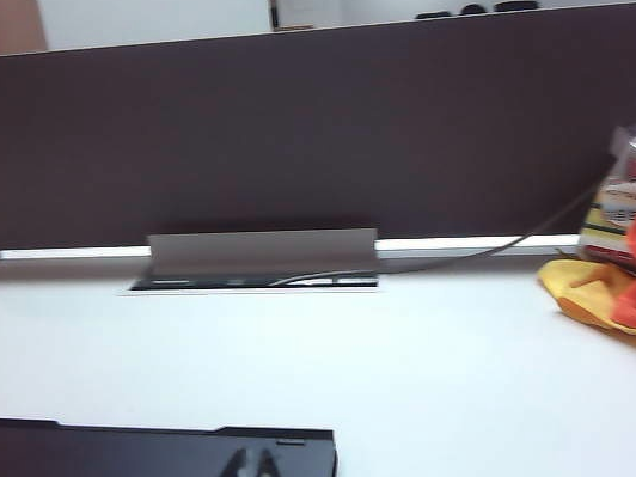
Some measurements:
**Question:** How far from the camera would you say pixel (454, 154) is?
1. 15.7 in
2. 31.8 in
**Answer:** 2

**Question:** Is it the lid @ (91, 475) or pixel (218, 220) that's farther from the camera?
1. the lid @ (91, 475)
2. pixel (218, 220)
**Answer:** 2

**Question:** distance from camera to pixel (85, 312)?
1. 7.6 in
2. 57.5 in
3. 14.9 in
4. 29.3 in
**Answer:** 4

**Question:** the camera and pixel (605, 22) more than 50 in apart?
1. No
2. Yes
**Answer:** 1

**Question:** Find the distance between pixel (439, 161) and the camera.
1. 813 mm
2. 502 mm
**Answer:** 1

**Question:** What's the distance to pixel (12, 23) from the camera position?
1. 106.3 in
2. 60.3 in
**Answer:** 1

